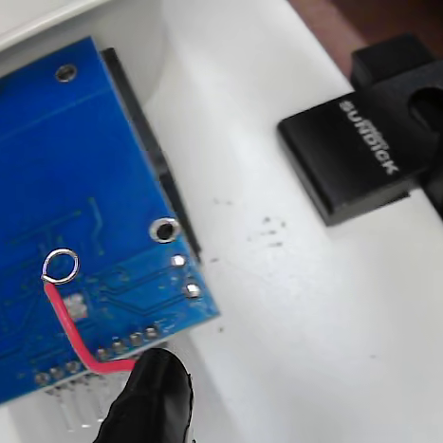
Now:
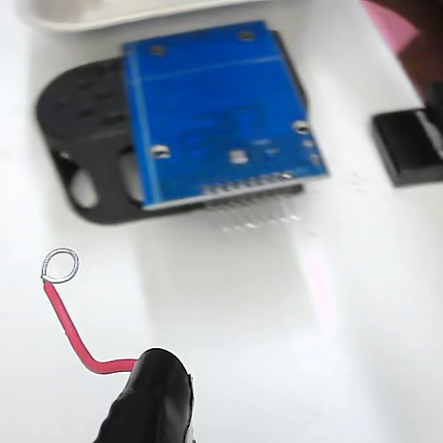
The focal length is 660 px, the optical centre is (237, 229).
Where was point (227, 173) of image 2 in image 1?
[62, 340]
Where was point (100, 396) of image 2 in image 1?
out of view
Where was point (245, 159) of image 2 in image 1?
[85, 310]
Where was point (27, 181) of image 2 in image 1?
out of view
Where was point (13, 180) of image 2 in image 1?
out of view
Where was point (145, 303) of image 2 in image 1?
out of view
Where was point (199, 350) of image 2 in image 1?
out of view
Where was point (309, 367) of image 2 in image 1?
out of view
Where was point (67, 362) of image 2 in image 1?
out of view
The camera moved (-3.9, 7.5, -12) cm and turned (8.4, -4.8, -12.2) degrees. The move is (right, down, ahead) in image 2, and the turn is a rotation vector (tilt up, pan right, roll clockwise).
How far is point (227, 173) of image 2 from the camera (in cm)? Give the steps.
In image 1: (62, 340)
Lens distortion: too large to triangulate
Estimated depth ≈ 30.0 cm
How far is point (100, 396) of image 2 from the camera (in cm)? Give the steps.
In image 1: out of view, so can't triangulate
Estimated depth ≈ 31.9 cm
